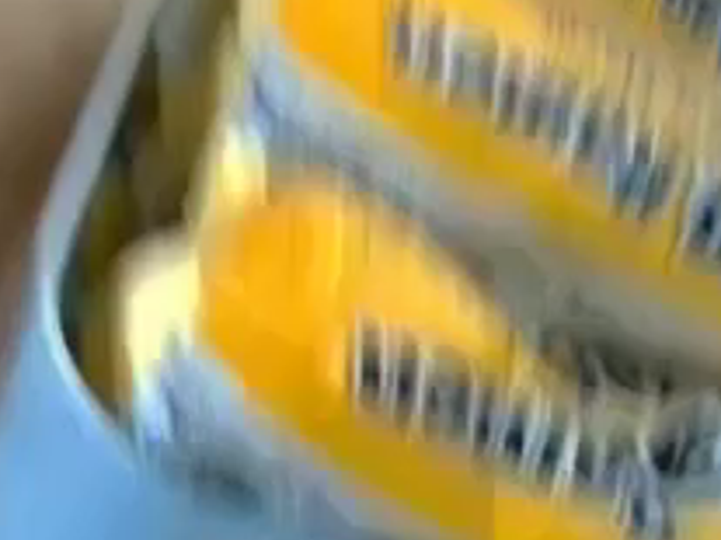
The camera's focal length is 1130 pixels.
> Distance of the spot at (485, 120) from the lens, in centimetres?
Its depth is about 12 centimetres.
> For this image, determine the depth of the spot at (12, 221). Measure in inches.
Somewhere near 9 inches.
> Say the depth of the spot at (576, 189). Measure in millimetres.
124 millimetres from the camera.
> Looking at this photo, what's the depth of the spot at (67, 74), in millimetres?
Depth: 249 millimetres.
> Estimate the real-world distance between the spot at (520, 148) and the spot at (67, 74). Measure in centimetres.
approx 15 centimetres
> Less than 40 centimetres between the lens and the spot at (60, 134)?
Yep.
